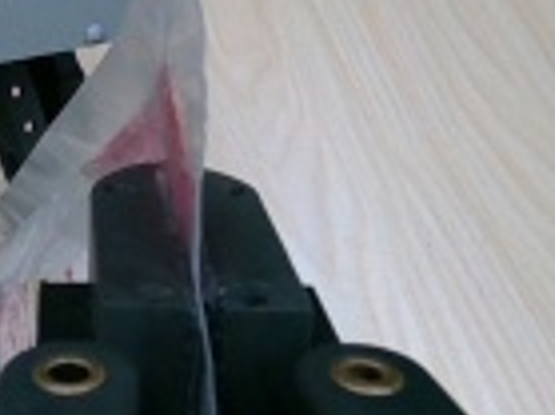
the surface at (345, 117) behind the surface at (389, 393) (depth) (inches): 14
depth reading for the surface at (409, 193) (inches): 17
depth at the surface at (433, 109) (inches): 18
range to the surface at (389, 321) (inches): 15
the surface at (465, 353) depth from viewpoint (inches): 15
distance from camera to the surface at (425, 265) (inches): 16
